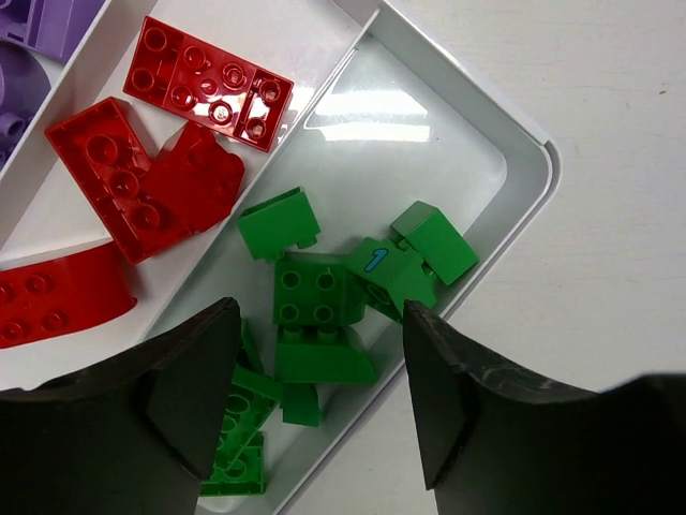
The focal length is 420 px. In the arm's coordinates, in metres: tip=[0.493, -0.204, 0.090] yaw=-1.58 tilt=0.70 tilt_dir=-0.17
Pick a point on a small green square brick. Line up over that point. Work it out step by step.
Small green square brick: at (424, 230)
Where the gripper would land: (310, 277)
Offset right in the picture ≈ 0.049 m
Offset up in the picture ≈ 0.023 m
Picture right, in the arm's axes = (cos(yaw), sin(yaw)) = (cos(-1.58), sin(-1.58)) = (-0.009, -1.000)
Picture up, in the arm's axes = (-sin(yaw), cos(yaw)) = (1.000, -0.009)
Move = offset right × picture right + offset up × picture up = 0.049 × (-0.009, -1.000) + 0.023 × (1.000, -0.009) = (0.023, -0.049) m
New position = tip + move = (0.493, -0.204) + (0.023, -0.049) = (0.516, -0.253) m
Length of the move = √(0.023² + (-0.049)²) = 0.054 m
Lined up before moving (within 0.02 m)? 0.054 ≥ 0.02, so no
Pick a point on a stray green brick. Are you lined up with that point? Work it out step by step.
Stray green brick: at (282, 222)
Where the gripper would land: (310, 277)
Offset right in the picture ≈ -0.012 m
Offset up in the picture ≈ 0.027 m
Picture right, in the arm's axes = (cos(yaw), sin(yaw)) = (cos(-1.58), sin(-1.58)) = (-0.009, -1.000)
Picture up, in the arm's axes = (-sin(yaw), cos(yaw)) = (1.000, -0.009)
Move = offset right × picture right + offset up × picture up = -0.012 × (-0.009, -1.000) + 0.027 × (1.000, -0.009) = (0.027, 0.012) m
New position = tip + move = (0.493, -0.204) + (0.027, 0.012) = (0.520, -0.192) m
Length of the move = √(0.027² + 0.012²) = 0.030 m
Lined up (within 0.02 m)? 0.030 ≥ 0.02, so no
